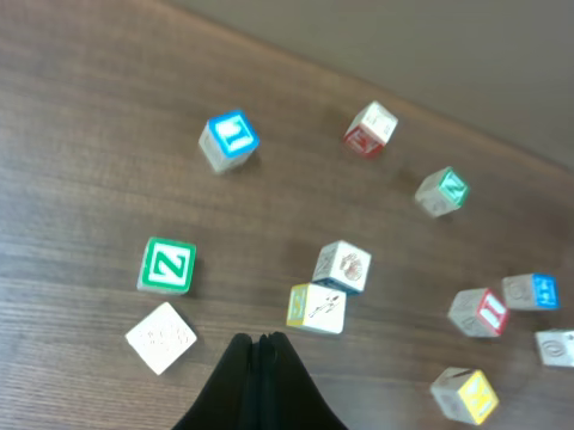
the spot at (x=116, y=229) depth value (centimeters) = 25.7
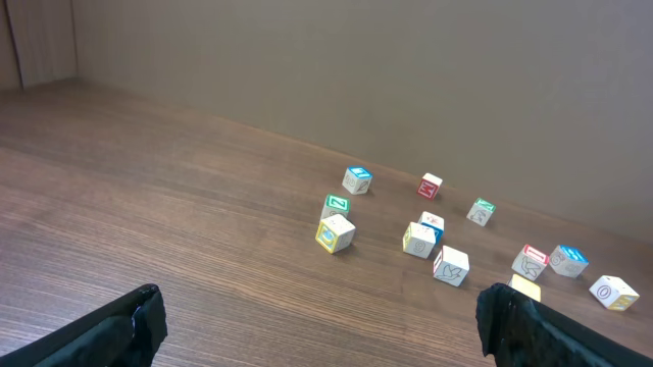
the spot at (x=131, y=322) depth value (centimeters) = 8.0
